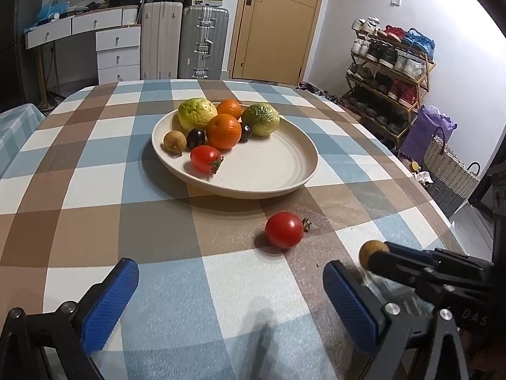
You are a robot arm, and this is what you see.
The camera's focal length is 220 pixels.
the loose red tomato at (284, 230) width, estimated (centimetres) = 3.1
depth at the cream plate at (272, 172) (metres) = 0.249
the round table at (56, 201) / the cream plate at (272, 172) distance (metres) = 0.240
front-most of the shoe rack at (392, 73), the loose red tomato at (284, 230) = loose red tomato
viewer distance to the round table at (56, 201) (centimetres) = 17.6
